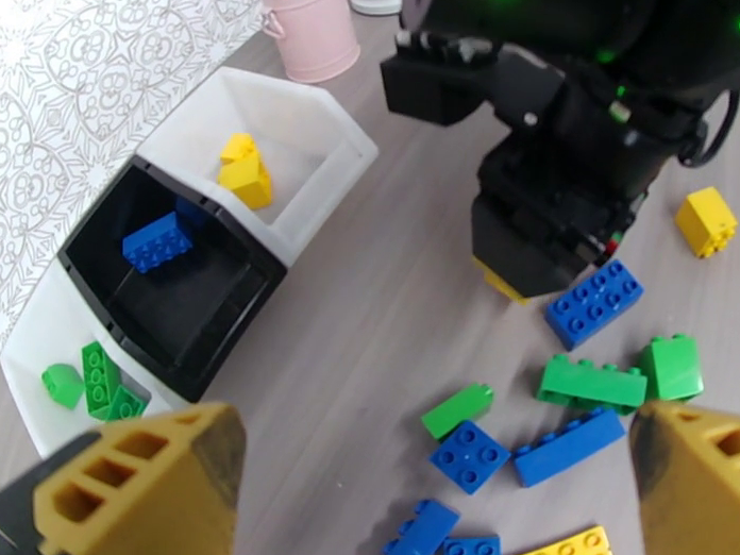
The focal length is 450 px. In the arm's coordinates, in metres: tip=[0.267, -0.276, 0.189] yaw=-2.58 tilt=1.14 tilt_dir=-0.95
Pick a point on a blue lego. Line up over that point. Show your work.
Blue lego: pixel (468, 454)
Going straight down, the gripper lands at: (462, 478)
Gap right in the image ≈ 0.004 m
Gap up in the image ≈ 0.013 m
Image right, in the arm's axes = (cos(yaw), sin(yaw)) = (cos(-2.58), sin(-2.58)) = (-0.846, -0.533)
Image up, in the arm's axes = (-sin(yaw), cos(yaw)) = (0.533, -0.846)
Move = gap right · image right + gap up · image up = 0.004 · (-0.846, -0.533) + 0.013 · (0.533, -0.846) = (0.004, -0.013) m
New position = tip + move = (0.267, -0.276) + (0.004, -0.013) = (0.271, -0.289) m
Distance to move = √(0.004² + (-0.013)²) = 0.014 m
Lined up before the move (within 0.02 m)? 0.014 < 0.02, so yes
